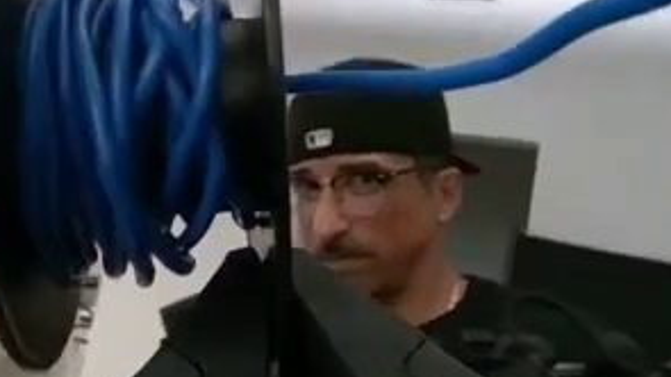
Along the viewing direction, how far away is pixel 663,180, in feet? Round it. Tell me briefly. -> The depth at pixel 663,180 is 10 feet.
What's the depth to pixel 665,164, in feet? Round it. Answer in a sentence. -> In this image, the depth of pixel 665,164 is roughly 10 feet.
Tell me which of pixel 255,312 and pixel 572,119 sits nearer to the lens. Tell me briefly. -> Depth-wise, of pixel 255,312 and pixel 572,119, the nearer is pixel 255,312.
